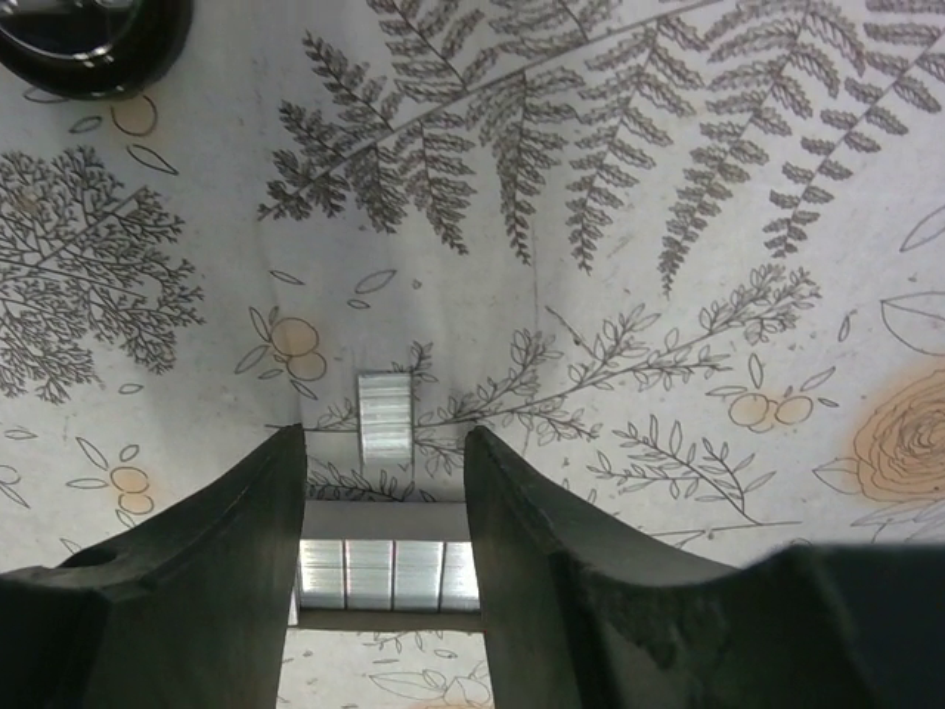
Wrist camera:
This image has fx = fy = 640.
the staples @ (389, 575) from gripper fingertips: 4.3 cm
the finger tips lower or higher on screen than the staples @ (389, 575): higher
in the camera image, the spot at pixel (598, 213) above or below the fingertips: above
